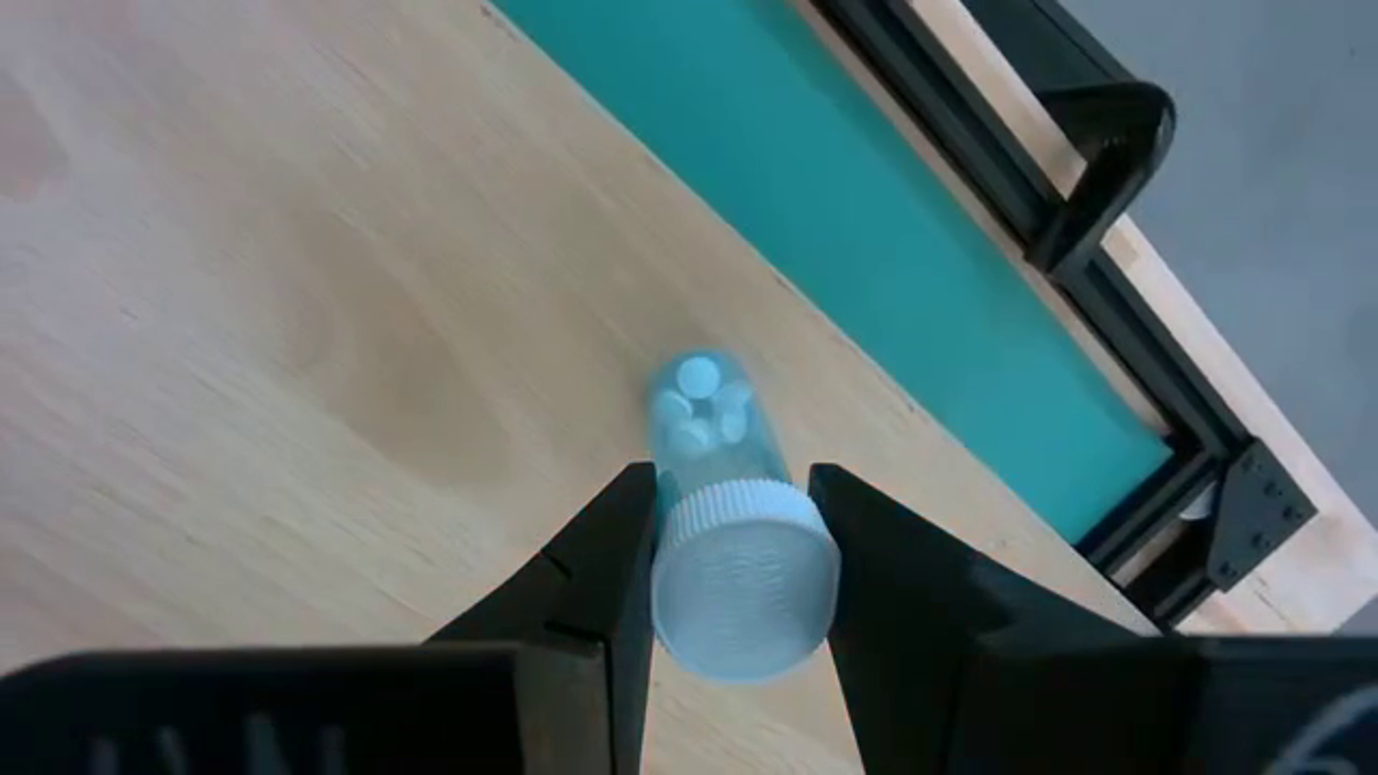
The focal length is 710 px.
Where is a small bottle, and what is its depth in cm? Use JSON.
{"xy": [743, 571], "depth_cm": 8.3}
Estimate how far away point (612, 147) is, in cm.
13.3
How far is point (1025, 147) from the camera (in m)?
0.28
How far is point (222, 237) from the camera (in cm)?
12.9
